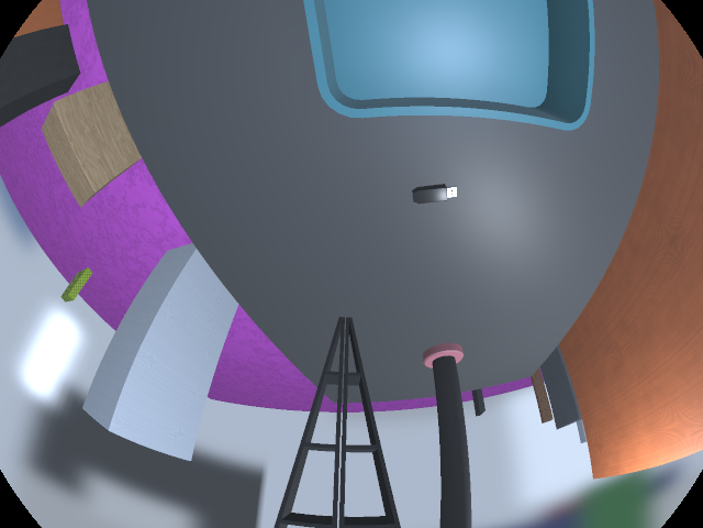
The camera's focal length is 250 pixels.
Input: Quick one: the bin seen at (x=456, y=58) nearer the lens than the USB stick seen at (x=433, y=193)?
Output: yes
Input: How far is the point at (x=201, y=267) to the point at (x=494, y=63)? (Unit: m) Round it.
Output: 1.61
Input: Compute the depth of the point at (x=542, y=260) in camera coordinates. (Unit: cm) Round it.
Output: 32
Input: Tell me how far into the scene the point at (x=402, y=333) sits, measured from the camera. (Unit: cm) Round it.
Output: 46
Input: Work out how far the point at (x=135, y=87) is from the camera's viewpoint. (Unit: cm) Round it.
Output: 16
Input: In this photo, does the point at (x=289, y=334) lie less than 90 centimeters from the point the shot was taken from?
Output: yes
